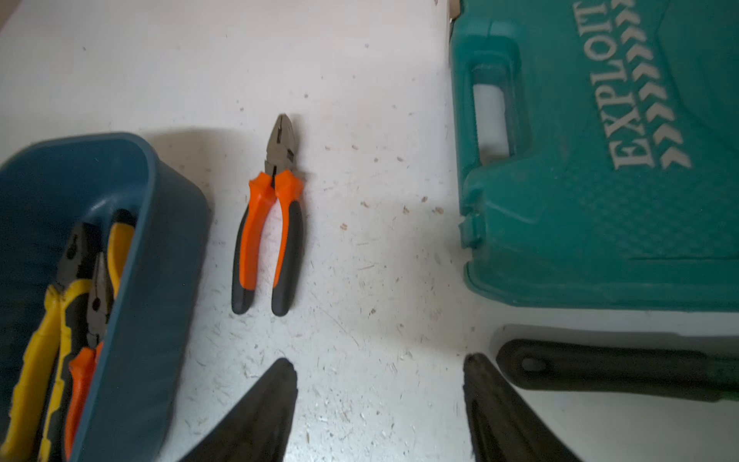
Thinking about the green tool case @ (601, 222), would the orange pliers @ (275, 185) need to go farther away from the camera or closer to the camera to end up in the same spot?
Closer.
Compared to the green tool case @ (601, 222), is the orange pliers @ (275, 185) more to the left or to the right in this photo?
Left.
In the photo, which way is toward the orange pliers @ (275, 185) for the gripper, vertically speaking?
Up.
